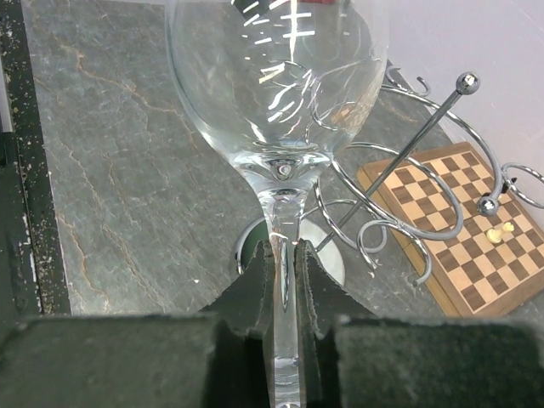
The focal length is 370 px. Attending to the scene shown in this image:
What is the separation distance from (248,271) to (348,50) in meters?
0.075

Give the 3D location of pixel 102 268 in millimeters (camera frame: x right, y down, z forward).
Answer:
(-179, 68, 397)

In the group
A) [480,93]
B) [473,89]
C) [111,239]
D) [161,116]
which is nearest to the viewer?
[473,89]

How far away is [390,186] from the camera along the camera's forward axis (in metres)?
0.564

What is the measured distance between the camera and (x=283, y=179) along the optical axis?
126mm

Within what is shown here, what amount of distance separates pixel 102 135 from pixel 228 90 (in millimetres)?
430

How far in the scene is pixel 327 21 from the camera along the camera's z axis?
4.37 inches

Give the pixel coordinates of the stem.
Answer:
[283,255]

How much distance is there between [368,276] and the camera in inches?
19.27

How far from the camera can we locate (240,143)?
12.3 cm

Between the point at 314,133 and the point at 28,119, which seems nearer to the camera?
the point at 314,133

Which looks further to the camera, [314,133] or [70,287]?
[70,287]

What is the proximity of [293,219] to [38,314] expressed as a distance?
0.335 m

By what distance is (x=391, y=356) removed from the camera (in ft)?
0.102

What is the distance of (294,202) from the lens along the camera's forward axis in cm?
13.0

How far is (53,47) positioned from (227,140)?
566 millimetres

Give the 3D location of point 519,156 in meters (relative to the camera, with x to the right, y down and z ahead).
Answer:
(0.448, -0.085, 0.635)

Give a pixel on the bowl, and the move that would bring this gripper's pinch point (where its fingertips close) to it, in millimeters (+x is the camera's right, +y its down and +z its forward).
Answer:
(277, 76), offset (-5, -57, -35)

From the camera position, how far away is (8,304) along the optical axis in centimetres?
35.3
